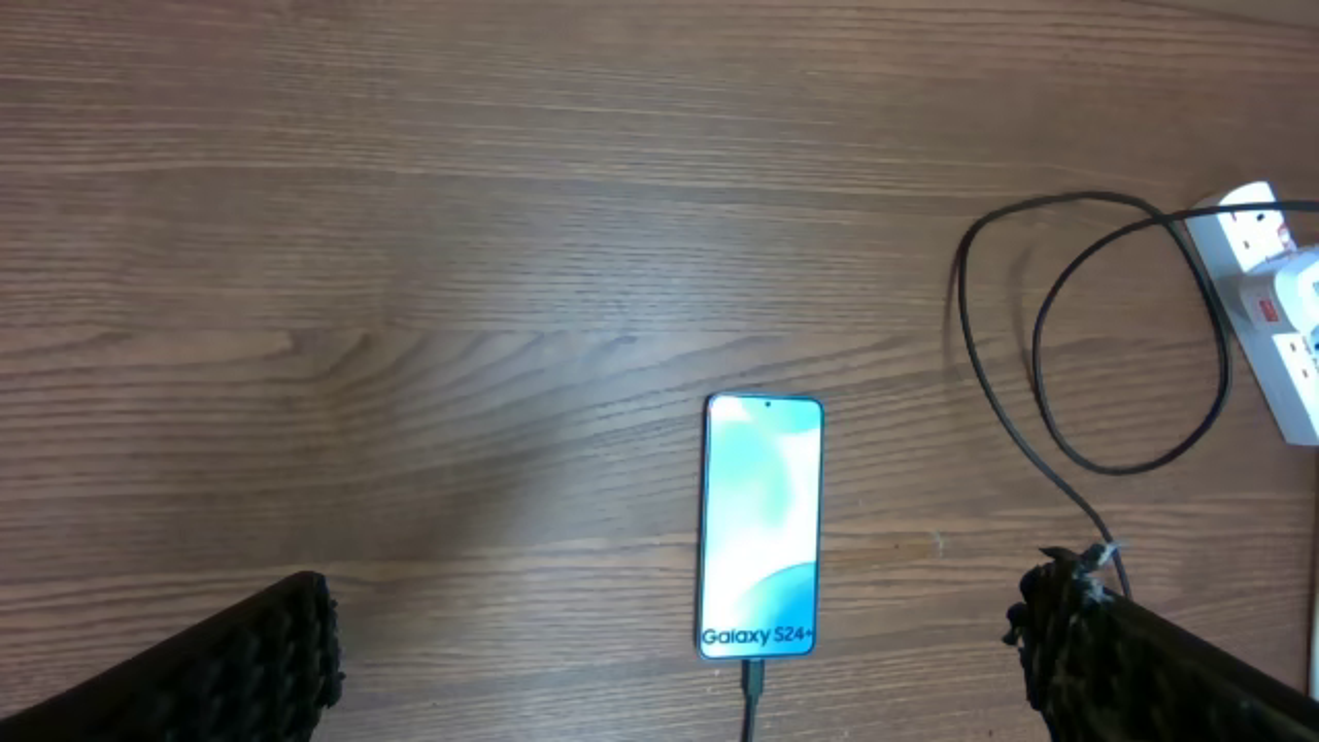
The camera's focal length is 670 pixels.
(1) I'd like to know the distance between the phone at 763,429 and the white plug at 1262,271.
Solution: 0.382 m
